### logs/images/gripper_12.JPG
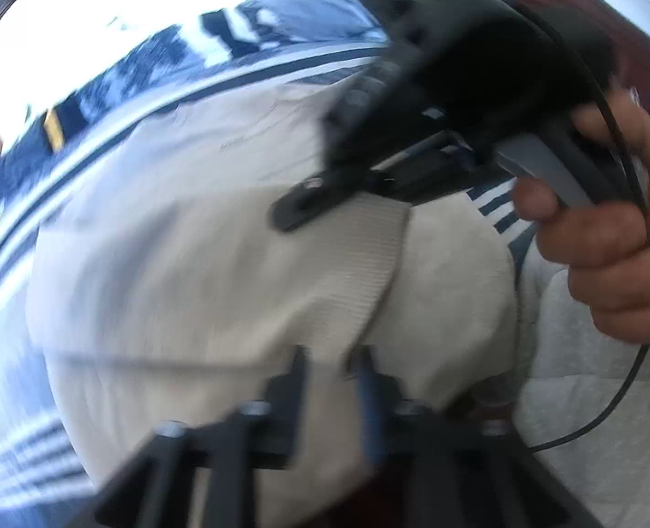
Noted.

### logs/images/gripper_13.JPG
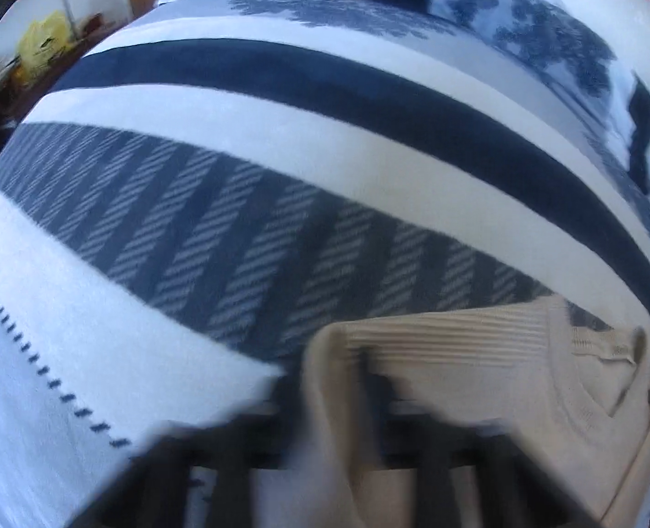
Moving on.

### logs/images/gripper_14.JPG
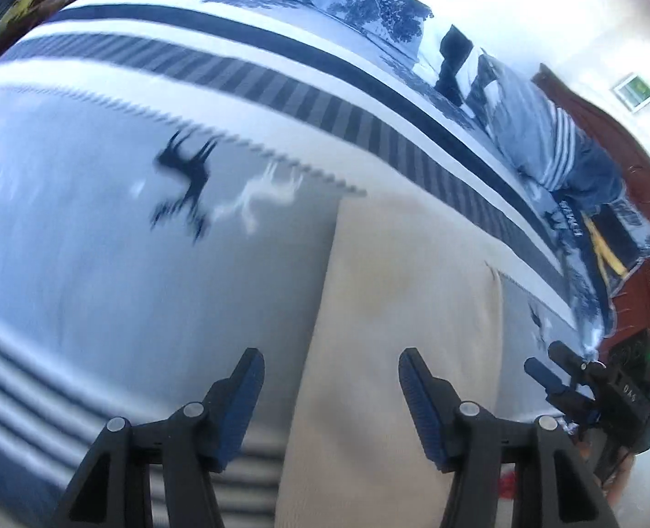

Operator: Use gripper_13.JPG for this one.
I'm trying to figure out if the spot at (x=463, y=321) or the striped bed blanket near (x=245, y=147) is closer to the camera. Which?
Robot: the spot at (x=463, y=321)
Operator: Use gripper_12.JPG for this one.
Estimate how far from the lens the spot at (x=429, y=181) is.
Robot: roughly 11 cm
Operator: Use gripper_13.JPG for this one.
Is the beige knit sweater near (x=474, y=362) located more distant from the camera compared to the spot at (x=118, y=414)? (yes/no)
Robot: yes
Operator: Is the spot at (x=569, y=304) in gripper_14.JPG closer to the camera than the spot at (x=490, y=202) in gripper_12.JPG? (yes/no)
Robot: no
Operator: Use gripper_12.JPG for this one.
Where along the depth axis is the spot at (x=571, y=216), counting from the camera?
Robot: roughly 8 cm
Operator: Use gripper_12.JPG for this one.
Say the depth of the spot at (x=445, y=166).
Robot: roughly 10 cm
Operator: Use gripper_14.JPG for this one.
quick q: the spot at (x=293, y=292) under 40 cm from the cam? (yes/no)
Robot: yes
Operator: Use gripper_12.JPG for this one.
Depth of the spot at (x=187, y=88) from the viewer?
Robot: roughly 56 cm
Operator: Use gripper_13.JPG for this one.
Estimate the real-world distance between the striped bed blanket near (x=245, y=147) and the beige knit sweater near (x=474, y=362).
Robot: roughly 17 cm
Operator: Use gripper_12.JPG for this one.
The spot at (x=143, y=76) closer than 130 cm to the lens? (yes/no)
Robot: yes
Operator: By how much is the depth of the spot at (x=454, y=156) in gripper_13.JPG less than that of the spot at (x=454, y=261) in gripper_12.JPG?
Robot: 6 cm
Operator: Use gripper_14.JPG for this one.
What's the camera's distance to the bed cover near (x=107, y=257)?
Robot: roughly 15 cm
